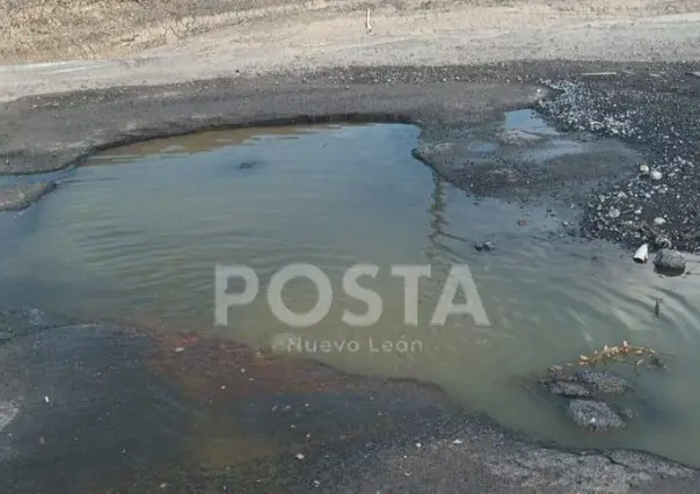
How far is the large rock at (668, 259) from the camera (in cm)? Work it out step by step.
Edge pixels: (653, 261), (686, 261)
True span ≈ 34.9 cm
Apparent span = 686 - 653 = 33 px
Focal length ≈ 700 px
Depth = focal length × true span / apparent span = 700 × 34.9 / 33 = 740.3 cm
